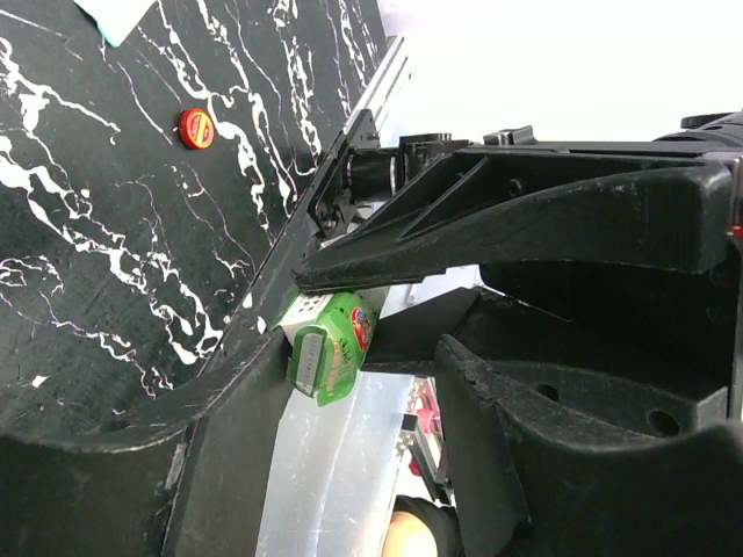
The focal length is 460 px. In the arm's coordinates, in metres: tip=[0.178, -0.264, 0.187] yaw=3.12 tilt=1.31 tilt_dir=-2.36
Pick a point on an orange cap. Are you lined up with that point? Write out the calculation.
Orange cap: at (194, 124)
Where the gripper would land if it went straight down: (357, 339)
Offset right in the image ≈ 0.111 m (as if seen from straight overhead; perspective puts the point's pixel left of the landing spot)
Offset up in the image ≈ 0.107 m
Image right, in the arm's axes = (cos(yaw), sin(yaw)) = (cos(3.12), sin(3.12)) = (-1.000, 0.022)
Image up, in the arm's axes = (-sin(yaw), cos(yaw)) = (-0.022, -1.000)
Move = offset right × image right + offset up × image up = 0.111 × (-1.000, 0.022) + 0.107 × (-0.022, -1.000) = (-0.113, -0.105) m
New position = tip + move = (0.178, -0.264) + (-0.113, -0.105) = (0.065, -0.369) m
Distance to move = √((-0.113)² + (-0.105)²) = 0.154 m
Lined up (within 0.02 m)? 0.154 ≥ 0.02, so no
